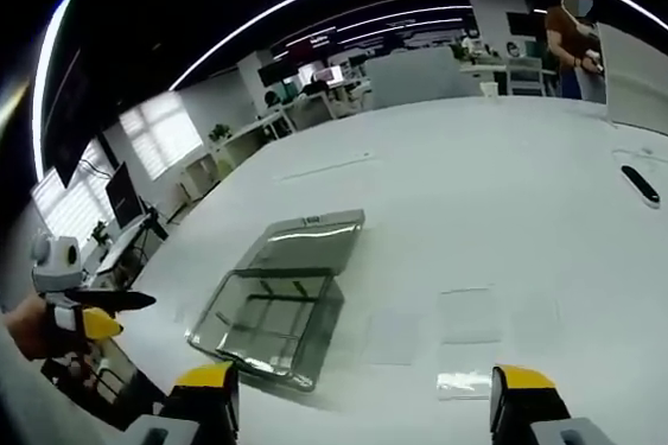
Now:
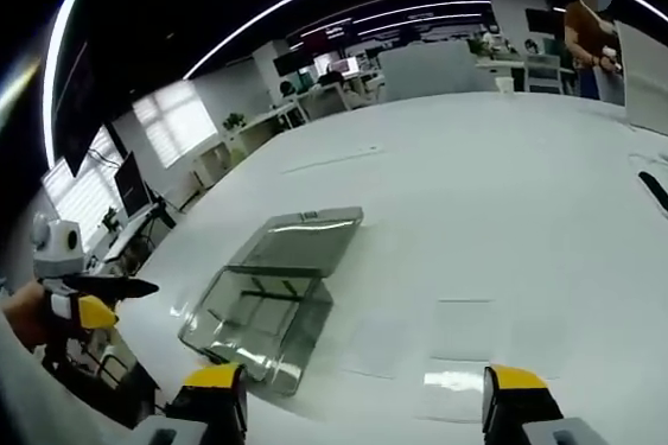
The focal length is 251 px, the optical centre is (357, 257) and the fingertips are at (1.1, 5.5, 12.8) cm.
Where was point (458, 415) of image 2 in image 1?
[473, 393]
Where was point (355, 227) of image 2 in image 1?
[357, 230]
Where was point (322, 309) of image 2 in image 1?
[335, 306]
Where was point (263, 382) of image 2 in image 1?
[281, 380]
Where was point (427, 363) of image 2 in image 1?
[439, 349]
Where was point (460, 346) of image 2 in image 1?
[468, 331]
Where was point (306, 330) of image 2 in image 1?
[322, 327]
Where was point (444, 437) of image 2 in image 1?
[462, 415]
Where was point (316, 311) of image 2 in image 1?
[330, 309]
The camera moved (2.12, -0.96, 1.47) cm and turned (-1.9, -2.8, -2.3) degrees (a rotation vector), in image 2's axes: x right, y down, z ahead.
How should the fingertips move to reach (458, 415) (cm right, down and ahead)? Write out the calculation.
Same point in image 1: (473, 393)
Lens distortion: too large to triangulate
Depth by eye ≈ 14.3 cm
Right of the camera ≈ 7.3 cm
Down from the camera ≈ 11.4 cm
From the fingertips = (right, down, depth) - fingertips = (7.3, 11.4, 14.3) - (1.1, 5.5, 12.8) = (6.2, 5.9, 1.5) cm
Between the fingers? no
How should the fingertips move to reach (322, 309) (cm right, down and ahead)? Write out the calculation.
Same point in image 1: (335, 306)
Lens distortion: small
Without the rotation = (335, 306) rotated by (1.9, 2.8, 2.3) degrees = (346, 297)
Disparity in x = 346 - 322 = 24 px
Pixels from centre = 346 - 357 = -11 px
Depth = (focal length · move right - pixels from centre · move ahead) / disparity = (251 · 2.12 - (-11) · 1.47) / 24 = (532.12 - (-16.17)) / 24 = 548.29 / 24 = 22.8 cm
Right of the camera = (x - centre x) · depth / focal length = (322 - 357) · 22.8 / 251 = -3.2 cm
Down from the camera = (y - centre y) · depth / focal length = (309 - 257) · 22.8 / 251 = 4.7 cm
From the fingertips = (right, down, depth) - fingertips = (-3.2, 4.7, 22.8) - (1.1, 5.5, 12.8) = (-4.3, -0.8, 10.0) cm
Between the fingers? no
